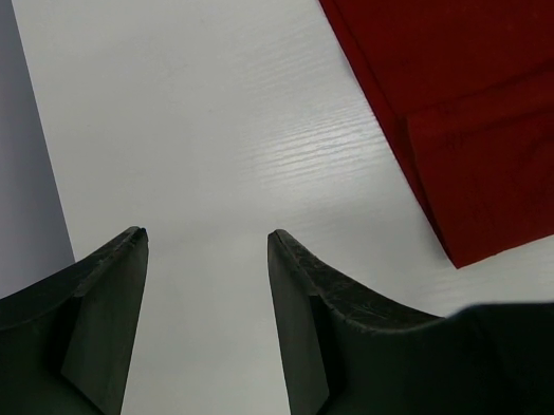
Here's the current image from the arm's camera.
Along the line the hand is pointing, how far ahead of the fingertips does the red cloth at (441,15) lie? Around 14.1 centimeters.
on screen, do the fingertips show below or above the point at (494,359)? Above.
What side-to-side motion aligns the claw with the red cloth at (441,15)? 13.2 centimeters to the right.
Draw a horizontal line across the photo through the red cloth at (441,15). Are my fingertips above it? No.
